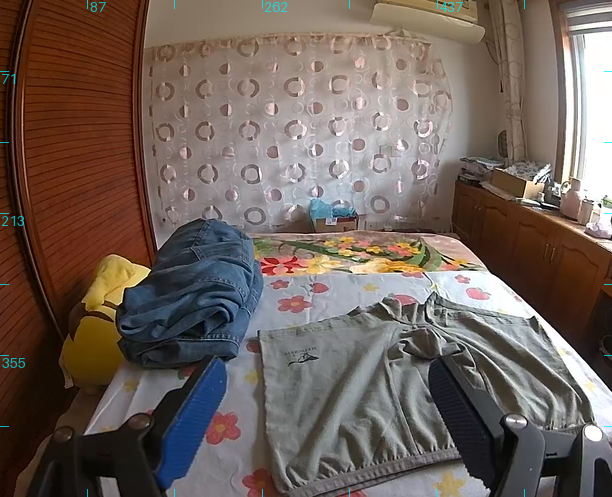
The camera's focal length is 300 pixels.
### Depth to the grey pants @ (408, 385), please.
30.2 cm

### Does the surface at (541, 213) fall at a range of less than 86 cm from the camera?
no

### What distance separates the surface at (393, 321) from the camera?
41.8 cm

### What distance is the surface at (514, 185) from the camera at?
153.8 cm

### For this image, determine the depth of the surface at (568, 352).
30.7 cm

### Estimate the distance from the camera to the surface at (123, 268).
66.7 cm

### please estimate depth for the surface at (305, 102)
194.0 cm

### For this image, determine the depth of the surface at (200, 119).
192.4 cm

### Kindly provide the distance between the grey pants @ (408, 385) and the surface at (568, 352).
28.5 cm

